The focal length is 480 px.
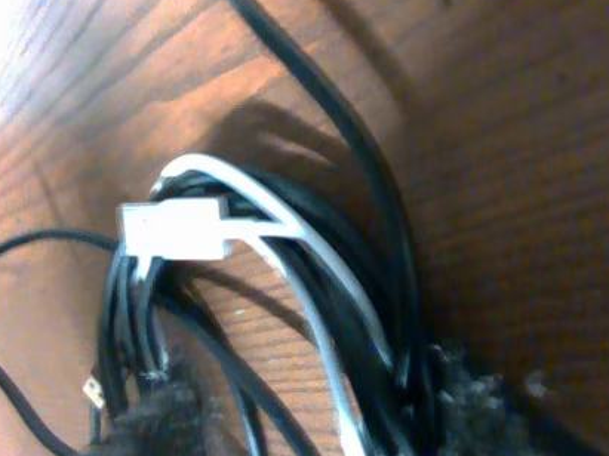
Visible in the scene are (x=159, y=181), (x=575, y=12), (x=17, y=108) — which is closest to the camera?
(x=575, y=12)

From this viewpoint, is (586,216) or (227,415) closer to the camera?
(586,216)

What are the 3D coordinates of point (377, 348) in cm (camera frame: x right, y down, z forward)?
(1.5, 2.4, 9.8)

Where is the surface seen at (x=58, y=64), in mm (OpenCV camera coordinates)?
(-102, -68, 199)

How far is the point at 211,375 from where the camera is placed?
15.8 cm

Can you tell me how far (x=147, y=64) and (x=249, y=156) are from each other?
55 mm

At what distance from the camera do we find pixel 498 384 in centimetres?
8.9

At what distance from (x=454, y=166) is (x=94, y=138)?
150 millimetres

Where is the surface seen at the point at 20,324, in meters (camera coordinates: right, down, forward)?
(-0.183, 0.062, 0.311)

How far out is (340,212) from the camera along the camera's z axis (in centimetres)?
10.6

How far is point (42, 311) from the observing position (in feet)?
0.90

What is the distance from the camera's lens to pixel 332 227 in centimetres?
10.3

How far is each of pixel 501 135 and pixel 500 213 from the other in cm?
1.4

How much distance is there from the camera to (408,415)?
9.4 cm

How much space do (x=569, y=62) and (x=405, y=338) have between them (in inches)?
2.20

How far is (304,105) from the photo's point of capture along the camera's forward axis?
0.362 ft

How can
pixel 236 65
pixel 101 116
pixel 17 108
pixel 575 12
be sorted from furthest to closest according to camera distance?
1. pixel 17 108
2. pixel 101 116
3. pixel 236 65
4. pixel 575 12

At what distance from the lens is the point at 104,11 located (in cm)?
16.5

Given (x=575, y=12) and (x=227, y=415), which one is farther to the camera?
(x=227, y=415)

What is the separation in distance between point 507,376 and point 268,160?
0.07m

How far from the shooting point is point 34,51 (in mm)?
214

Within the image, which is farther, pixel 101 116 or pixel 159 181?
pixel 101 116
